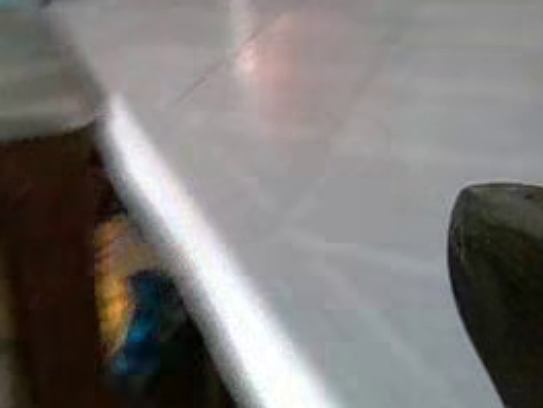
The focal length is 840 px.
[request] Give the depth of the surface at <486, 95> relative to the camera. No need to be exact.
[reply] Approx. 506 mm.
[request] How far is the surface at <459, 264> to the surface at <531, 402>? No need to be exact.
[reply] Approx. 21 mm.
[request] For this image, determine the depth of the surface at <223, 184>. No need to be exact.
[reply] Approx. 409 mm.
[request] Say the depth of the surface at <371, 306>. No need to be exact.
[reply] Approx. 309 mm.
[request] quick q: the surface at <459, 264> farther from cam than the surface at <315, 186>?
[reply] Nope.
